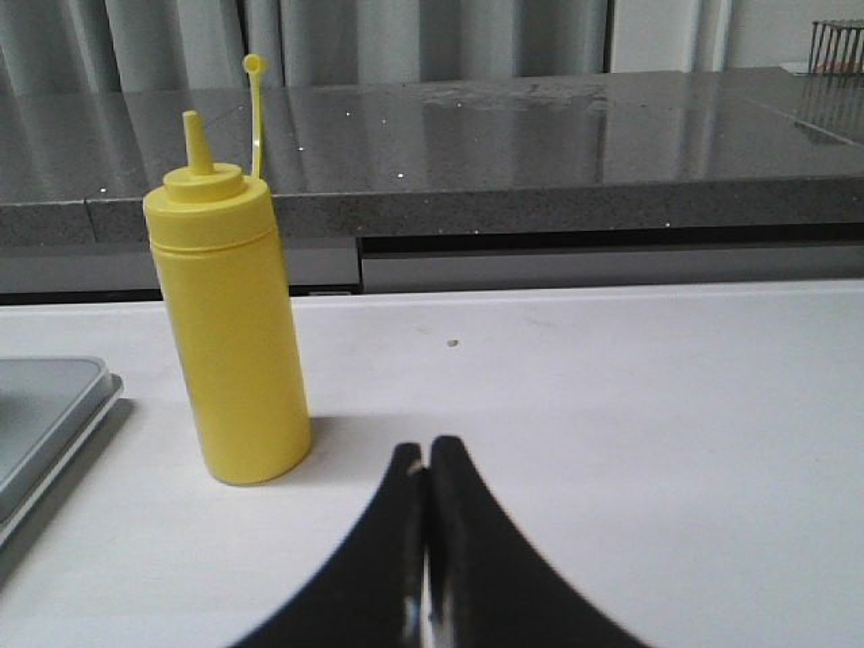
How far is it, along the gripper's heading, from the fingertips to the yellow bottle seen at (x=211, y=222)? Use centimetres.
19.9 centimetres
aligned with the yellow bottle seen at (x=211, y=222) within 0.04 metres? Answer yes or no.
no
